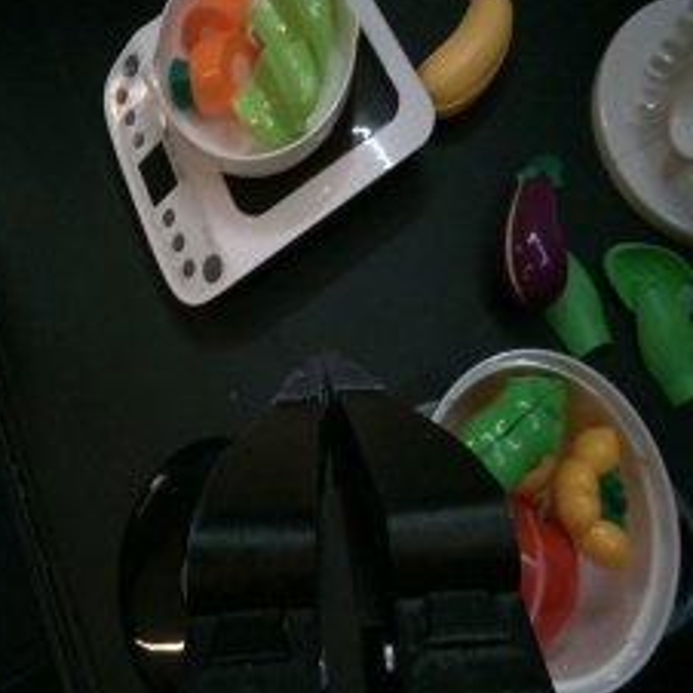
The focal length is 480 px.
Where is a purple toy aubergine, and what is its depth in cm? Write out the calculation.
Position in the image: (532, 237)
Edges: (504, 239), (562, 239)
Apparent size = 562 − 504 = 58 px
Real size ≈ 3.3 cm
Depth = focal length × real size ÷ apparent size = 480 × 3.3 ÷ 58 = 27.3 cm
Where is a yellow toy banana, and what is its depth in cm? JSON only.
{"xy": [467, 44], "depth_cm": 32.8}
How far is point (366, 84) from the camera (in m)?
0.327
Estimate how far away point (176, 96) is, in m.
0.322
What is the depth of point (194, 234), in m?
0.325
